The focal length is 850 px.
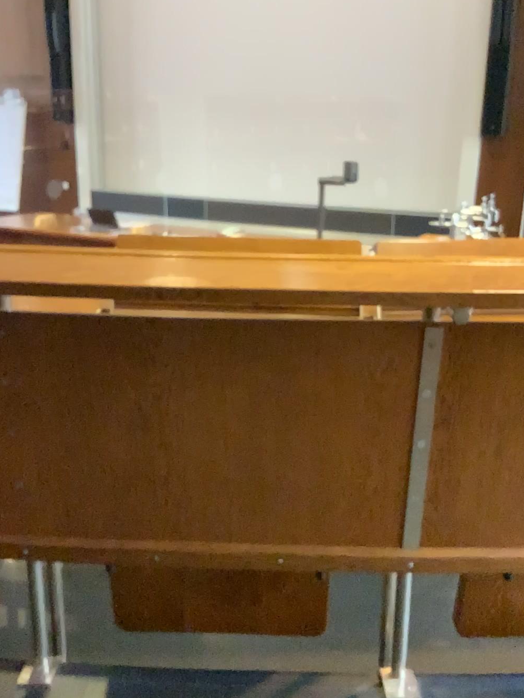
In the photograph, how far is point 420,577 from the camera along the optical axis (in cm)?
203

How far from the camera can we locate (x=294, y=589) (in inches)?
62.1

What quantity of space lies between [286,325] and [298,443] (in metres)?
0.20

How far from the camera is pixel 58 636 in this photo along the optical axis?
1820 mm

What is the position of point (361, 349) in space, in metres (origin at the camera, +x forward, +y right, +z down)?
(1.29, 0.15, 0.00)

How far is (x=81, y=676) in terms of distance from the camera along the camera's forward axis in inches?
59.0

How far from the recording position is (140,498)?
4.60 ft

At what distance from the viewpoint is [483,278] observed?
115 centimetres

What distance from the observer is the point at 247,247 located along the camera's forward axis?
1.23 metres

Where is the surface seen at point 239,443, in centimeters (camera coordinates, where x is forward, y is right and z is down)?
(136, -4, 15)

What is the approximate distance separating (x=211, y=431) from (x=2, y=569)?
3.36ft

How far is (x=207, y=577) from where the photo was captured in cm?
158

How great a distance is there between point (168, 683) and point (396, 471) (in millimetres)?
566

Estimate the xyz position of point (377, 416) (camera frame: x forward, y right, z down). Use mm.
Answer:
(1331, 181, 106)

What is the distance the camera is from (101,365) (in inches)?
51.9
